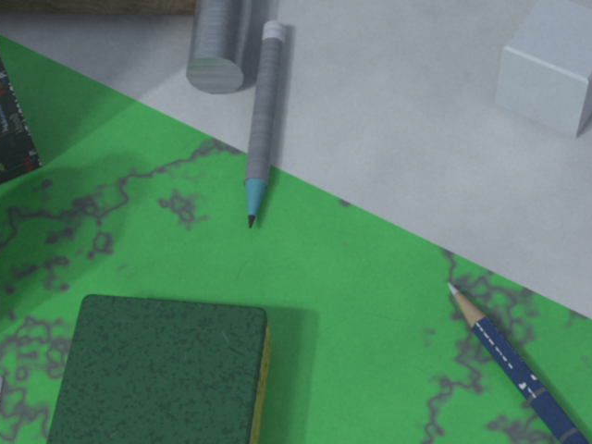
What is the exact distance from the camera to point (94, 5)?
0.57 meters

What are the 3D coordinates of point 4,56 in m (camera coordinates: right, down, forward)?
(-0.142, -0.081, 0.574)

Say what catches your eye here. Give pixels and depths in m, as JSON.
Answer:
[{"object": "pen", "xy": [264, 116], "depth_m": 0.531}]

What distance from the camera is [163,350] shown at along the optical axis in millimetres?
447

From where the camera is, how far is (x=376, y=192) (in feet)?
1.70

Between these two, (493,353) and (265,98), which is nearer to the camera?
(493,353)

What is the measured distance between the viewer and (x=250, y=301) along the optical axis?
0.49 m

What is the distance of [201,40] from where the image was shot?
1.771ft

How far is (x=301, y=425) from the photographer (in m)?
0.46

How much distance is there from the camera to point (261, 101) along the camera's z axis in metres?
0.54

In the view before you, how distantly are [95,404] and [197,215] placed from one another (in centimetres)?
11.1

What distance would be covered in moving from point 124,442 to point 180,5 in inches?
9.10

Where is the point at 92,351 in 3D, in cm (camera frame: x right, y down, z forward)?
(-7.8, 4.9, 44.8)

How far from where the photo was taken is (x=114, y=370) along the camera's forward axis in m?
0.44

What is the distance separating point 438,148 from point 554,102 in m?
0.05

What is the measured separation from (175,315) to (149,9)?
0.598 ft
